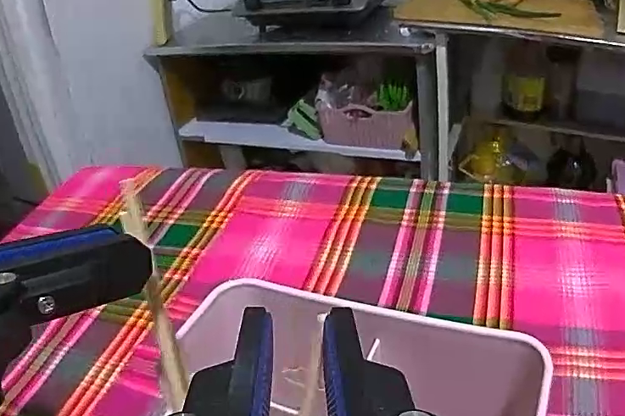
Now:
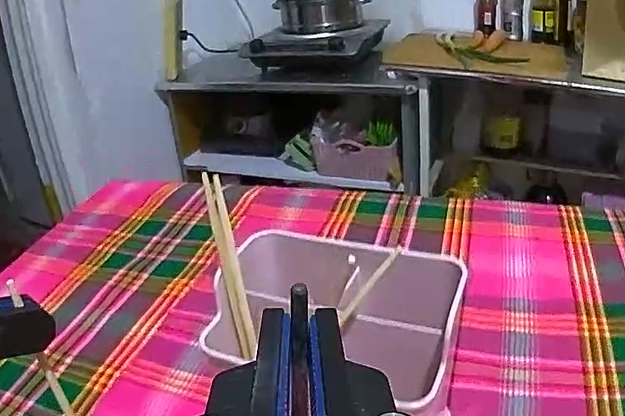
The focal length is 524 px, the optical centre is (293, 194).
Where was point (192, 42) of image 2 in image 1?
[184, 2]
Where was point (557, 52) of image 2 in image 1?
[586, 6]
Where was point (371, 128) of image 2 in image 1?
[382, 91]
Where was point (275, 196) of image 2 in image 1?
[270, 186]
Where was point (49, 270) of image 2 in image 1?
hidden
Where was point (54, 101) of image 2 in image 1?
[32, 75]
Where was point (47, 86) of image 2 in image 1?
[23, 60]
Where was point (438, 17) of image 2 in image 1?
out of view
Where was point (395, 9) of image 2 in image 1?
out of view
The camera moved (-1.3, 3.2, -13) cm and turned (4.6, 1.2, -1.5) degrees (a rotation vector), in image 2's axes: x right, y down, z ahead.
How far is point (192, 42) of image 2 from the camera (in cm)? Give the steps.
In image 1: (184, 2)
Lens distortion: too large to triangulate
Depth ≈ 153.8 cm
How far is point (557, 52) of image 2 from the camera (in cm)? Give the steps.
In image 1: (586, 6)
Lens distortion: too large to triangulate
Depth ≈ 119.1 cm
